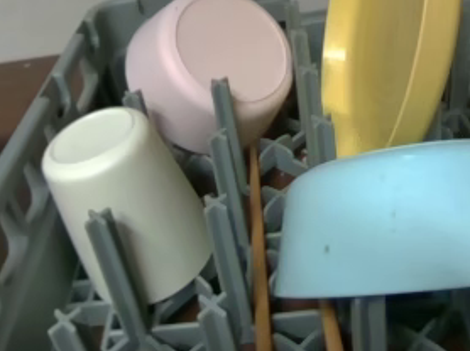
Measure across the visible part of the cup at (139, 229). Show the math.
Physical span ≈ 10.1 cm
Edge pixels: (83, 116), (171, 293)
Span in pixels = sqrt((171 - 83)^2 + (293 - 116)^2) = 198 px
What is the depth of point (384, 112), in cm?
33.0
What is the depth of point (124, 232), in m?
0.261
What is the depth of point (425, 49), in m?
0.230
